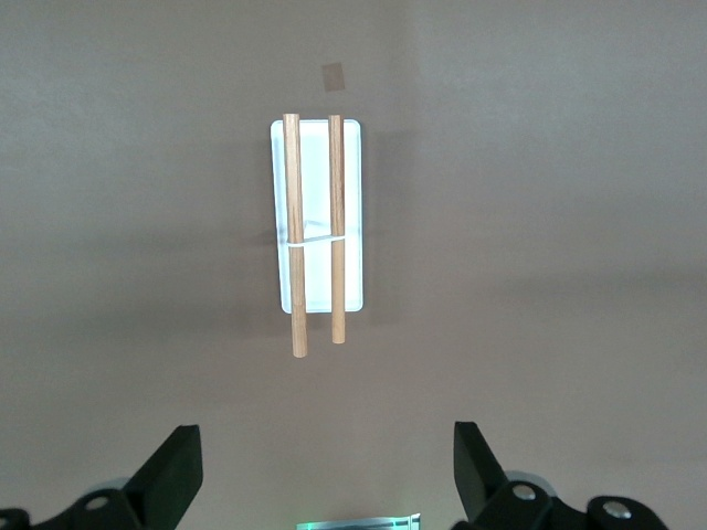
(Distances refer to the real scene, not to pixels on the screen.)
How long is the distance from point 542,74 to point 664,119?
0.171 metres

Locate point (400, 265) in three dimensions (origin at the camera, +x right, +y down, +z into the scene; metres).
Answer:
(0.057, -0.006, 0.561)

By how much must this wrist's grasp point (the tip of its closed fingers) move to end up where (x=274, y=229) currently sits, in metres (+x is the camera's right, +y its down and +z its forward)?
(-0.093, -0.113, 0.374)

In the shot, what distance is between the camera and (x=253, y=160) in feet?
1.689

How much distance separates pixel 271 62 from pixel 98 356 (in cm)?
43.7

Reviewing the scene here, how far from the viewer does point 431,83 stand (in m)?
0.505

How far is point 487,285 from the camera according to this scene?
0.577 m

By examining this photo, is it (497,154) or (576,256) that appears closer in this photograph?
(497,154)

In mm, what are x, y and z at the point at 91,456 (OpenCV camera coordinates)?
(-378, 266, 604)

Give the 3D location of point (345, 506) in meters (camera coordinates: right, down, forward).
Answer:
(-0.018, 0.366, 0.658)

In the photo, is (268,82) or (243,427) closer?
(268,82)

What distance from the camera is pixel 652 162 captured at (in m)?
0.547

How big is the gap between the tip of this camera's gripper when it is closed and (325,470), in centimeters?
53.2

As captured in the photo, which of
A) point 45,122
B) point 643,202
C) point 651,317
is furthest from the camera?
point 651,317

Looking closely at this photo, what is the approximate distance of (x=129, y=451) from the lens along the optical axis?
60.7 cm

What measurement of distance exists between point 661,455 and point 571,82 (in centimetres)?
58.6

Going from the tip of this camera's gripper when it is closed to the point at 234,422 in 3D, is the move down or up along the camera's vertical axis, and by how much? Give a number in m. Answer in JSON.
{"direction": "down", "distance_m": 0.155}

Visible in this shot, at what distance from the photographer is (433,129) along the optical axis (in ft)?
1.702

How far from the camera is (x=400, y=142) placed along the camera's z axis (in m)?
0.521

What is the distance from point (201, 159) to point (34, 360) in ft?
1.156

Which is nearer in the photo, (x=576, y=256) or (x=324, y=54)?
(x=324, y=54)

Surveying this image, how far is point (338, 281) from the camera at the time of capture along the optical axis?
1.492 feet

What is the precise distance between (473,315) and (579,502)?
38.6 cm

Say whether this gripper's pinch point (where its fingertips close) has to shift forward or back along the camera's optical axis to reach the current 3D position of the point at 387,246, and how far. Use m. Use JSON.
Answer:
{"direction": "forward", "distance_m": 0.390}

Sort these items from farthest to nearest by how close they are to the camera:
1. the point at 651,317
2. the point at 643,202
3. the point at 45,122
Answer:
the point at 651,317, the point at 643,202, the point at 45,122

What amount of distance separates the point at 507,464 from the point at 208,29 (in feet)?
2.359

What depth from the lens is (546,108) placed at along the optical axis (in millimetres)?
521
